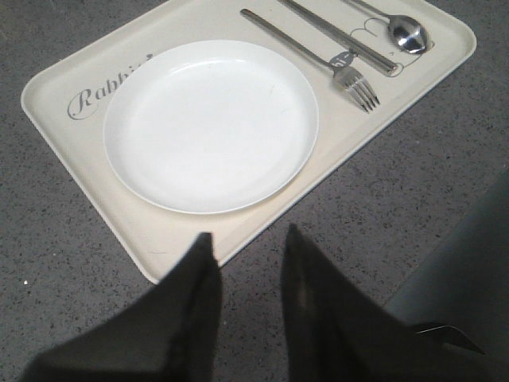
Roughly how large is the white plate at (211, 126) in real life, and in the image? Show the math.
Actual span ≈ 18.2 cm
Edges: (104, 126), (317, 126)
Apparent span = 317 - 104 = 213 px
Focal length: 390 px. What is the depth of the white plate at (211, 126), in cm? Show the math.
Depth = focal length · actual span / apparent span = 390 · 18.2 / 213 = 33.3 cm
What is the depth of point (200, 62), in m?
0.39
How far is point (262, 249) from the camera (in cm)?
29.4
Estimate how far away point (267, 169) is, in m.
0.33
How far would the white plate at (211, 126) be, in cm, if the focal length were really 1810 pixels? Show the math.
Depth = focal length · actual span / apparent span = 1810 · 18.2 / 213 = 154.7 cm
